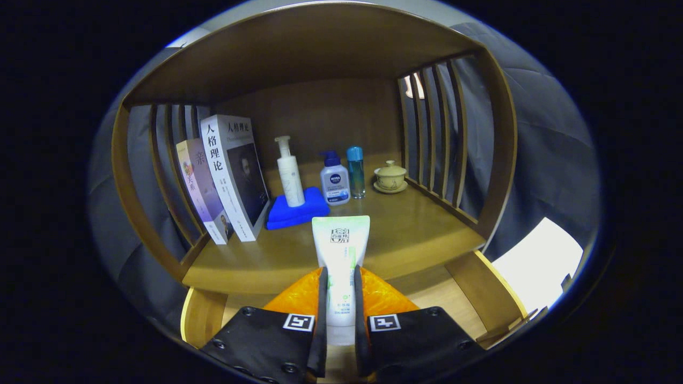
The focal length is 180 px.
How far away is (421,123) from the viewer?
1.164 ft

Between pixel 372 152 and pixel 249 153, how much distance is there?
12.84 inches

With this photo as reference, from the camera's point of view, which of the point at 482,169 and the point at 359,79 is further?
the point at 482,169

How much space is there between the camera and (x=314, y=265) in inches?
9.17

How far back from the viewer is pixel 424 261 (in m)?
0.212

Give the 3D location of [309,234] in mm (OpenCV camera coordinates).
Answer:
(-58, 89, 309)

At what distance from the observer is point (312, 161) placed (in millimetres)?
469

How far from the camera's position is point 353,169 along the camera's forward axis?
398mm

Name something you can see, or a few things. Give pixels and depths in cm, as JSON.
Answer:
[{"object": "tall white pump bottle", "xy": [289, 173], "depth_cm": 36.7}, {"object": "folded blue cloth", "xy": [298, 211], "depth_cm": 35.2}, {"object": "lilac-covered book", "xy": [199, 186], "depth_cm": 23.3}, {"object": "portrait cover", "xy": [236, 176], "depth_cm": 27.2}, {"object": "saucer", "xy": [390, 190], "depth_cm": 43.0}, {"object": "brown wooden countertop", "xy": [416, 235], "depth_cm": 27.1}]

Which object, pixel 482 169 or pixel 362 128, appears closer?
pixel 362 128

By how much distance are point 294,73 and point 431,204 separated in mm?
471

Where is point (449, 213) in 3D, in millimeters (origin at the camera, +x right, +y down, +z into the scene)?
(225, 48, 314)

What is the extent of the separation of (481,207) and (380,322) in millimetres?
1019

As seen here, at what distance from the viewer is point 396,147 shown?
48.8 cm

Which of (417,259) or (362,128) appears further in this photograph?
(362,128)

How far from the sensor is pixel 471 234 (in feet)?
0.782

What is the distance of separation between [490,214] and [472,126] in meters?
0.801

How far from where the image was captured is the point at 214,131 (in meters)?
0.209
